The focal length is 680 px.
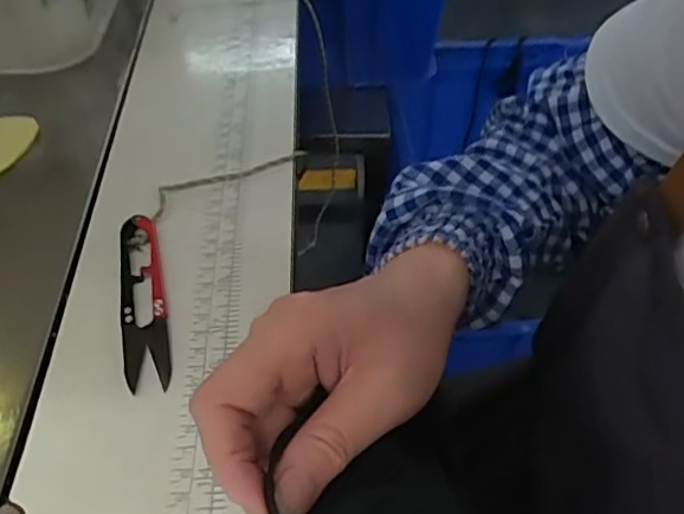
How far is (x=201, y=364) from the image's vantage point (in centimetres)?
32.3

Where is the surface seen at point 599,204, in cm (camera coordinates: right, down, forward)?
(15.3, -3.1, 40.5)

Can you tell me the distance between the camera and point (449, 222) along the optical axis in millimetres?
322

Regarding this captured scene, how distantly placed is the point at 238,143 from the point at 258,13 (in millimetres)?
169

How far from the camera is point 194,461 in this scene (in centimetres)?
29.0

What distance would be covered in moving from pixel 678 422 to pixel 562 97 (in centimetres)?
21.1

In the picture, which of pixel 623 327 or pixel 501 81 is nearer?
pixel 623 327

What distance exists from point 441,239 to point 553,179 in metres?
0.117

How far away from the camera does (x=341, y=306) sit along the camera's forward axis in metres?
0.261

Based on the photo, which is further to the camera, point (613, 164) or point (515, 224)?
point (613, 164)

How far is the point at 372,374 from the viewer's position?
0.249m

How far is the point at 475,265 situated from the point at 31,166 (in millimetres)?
299

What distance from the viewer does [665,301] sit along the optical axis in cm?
25.6

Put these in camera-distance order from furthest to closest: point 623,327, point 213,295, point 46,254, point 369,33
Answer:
point 369,33, point 46,254, point 213,295, point 623,327

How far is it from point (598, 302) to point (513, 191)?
0.081 meters

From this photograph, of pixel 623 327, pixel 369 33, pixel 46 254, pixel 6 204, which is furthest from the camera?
pixel 369 33

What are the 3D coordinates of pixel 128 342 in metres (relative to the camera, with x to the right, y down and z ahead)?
(-0.103, 0.041, 0.328)

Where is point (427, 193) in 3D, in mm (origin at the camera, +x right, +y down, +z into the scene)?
(42, -31, 330)

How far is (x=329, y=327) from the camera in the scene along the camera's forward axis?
0.247 metres

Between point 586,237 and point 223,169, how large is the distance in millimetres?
225

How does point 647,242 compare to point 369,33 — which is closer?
point 647,242

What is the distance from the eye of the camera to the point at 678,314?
247 mm

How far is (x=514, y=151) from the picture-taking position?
39.6cm
